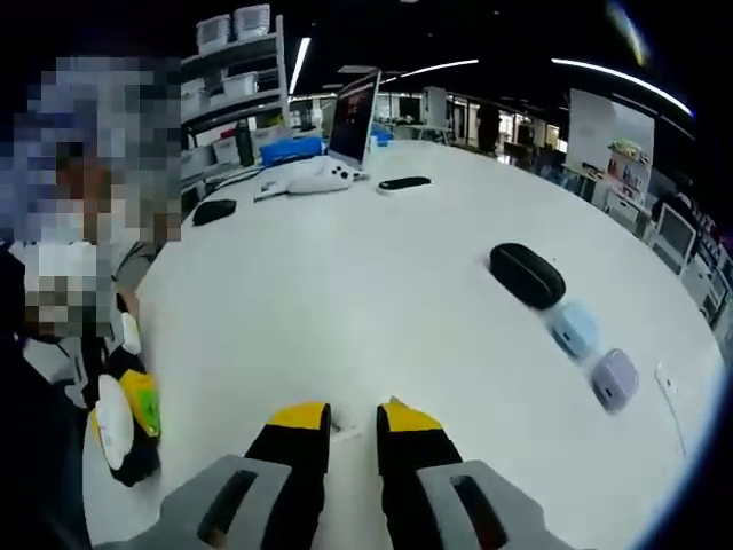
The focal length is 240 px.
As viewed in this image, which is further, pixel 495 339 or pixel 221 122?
pixel 221 122

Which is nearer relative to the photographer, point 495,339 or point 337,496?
point 337,496

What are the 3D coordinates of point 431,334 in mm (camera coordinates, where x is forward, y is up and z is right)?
(175, -33, 55)

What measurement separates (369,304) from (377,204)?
23.3 centimetres

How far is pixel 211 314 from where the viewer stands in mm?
205

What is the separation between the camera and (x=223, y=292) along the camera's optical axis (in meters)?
0.23

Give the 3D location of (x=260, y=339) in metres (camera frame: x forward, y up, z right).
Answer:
(0.180, -0.040, -0.078)

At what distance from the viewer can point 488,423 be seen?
0.380 feet

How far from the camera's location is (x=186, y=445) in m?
0.11

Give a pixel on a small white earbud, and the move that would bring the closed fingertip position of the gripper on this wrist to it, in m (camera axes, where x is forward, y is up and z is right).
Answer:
(343, 432), offset (-0.004, -0.028, -0.020)

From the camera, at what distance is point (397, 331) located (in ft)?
0.59

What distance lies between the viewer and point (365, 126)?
1.432 ft

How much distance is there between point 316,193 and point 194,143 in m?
3.43

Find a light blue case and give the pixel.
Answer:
[574,329]

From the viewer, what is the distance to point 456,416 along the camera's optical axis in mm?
124

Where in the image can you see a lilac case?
(615,378)

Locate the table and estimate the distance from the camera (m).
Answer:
(378, 287), 0.220 m

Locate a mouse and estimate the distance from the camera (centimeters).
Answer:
(213, 211), 39.7 centimeters

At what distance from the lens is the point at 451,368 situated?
15.0cm

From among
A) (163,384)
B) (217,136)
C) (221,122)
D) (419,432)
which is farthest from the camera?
(217,136)

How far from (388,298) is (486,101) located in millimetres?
6128

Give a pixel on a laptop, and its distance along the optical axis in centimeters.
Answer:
(355, 112), 47.9 centimeters

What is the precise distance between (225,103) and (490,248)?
206.6 cm
